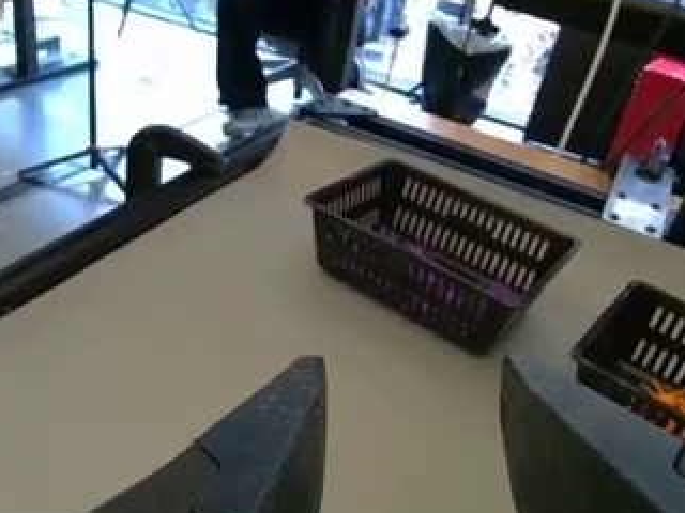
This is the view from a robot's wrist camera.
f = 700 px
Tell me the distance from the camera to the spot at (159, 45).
Approximately 341.7cm.
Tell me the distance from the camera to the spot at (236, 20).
Approximately 262.2cm.
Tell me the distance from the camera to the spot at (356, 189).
Approximately 49.8cm.
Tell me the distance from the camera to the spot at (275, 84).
Approximately 282.8cm.
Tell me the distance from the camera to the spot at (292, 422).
Approximately 7.9cm.
